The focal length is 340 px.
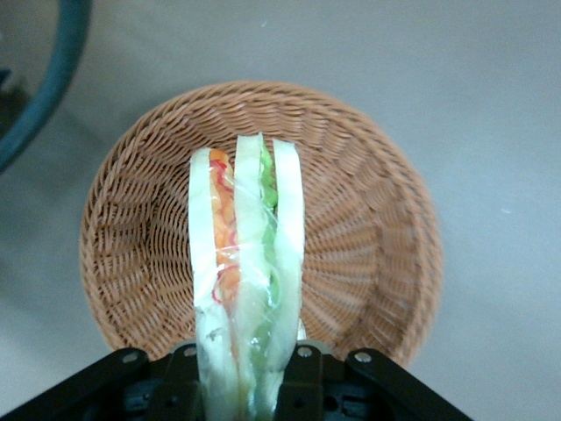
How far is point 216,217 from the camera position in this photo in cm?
13.1

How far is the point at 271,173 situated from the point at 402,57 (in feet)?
0.688

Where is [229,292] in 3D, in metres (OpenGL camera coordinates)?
(-0.019, -0.027, -0.118)

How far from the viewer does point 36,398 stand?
0.094 m

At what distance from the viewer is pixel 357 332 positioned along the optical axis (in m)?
0.306

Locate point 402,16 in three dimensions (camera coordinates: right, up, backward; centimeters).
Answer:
(10.0, 16.6, -28.1)

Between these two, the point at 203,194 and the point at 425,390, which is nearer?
the point at 425,390

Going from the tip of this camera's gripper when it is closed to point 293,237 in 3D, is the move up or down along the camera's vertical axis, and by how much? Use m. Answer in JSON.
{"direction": "up", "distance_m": 0.044}

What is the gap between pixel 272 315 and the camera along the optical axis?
0.376ft

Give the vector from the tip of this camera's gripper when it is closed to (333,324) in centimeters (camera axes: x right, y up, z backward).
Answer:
(5.9, -5.0, -15.2)

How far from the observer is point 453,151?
29.5cm

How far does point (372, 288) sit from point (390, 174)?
109 millimetres

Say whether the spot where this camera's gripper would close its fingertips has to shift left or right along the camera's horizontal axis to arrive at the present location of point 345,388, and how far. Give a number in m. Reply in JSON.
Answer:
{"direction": "right", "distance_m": 0.032}

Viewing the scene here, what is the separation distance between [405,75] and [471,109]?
0.206ft

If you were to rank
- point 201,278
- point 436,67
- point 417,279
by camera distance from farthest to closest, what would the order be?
1. point 436,67
2. point 417,279
3. point 201,278

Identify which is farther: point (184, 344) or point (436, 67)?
point (436, 67)

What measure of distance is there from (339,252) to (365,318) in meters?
0.065

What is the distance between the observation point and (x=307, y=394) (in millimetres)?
89

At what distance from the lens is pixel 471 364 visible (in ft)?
1.072

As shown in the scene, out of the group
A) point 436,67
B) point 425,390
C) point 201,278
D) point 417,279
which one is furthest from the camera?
point 436,67

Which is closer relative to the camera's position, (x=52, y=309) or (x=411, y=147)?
(x=411, y=147)

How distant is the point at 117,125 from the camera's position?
1.050 feet

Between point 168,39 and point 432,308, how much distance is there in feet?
1.046

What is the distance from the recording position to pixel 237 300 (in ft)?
0.382

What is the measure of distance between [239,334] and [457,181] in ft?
0.858

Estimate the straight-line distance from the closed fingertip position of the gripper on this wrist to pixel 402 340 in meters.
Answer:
0.160

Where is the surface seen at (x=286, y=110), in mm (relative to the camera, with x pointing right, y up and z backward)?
(3, 79, -259)
